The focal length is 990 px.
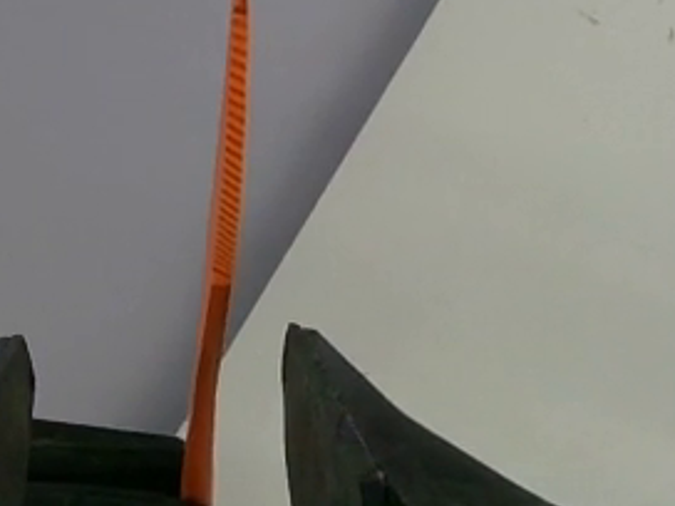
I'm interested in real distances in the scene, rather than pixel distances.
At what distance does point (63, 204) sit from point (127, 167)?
0.149 feet

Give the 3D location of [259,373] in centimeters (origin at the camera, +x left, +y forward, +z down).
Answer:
(4.8, 59.4, 7.2)

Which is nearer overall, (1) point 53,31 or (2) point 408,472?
(2) point 408,472

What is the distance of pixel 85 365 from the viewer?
60.6cm

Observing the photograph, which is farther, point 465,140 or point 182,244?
point 182,244

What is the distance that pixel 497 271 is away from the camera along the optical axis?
0.51m

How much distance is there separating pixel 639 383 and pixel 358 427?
344 mm

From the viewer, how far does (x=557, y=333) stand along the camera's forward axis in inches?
18.25

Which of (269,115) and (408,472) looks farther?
(269,115)

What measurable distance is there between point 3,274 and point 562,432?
1.055 feet

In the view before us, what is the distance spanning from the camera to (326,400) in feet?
0.38

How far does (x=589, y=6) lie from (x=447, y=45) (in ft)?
0.31

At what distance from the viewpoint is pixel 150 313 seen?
2.033 feet

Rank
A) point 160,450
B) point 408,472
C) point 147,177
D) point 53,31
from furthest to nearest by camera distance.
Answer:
point 147,177
point 53,31
point 160,450
point 408,472

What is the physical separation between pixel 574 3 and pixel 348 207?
171mm

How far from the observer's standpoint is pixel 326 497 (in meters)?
0.11

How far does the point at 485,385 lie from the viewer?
47.7cm

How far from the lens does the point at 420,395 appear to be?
502 mm

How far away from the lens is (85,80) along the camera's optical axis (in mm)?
553

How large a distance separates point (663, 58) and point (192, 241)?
0.29 meters

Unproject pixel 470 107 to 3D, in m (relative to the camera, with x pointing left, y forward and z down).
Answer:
(-0.074, 0.576, -0.083)

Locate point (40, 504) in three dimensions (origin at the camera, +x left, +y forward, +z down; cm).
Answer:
(5.1, 16.3, 4.3)

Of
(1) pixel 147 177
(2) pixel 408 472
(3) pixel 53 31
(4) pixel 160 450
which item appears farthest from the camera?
(1) pixel 147 177
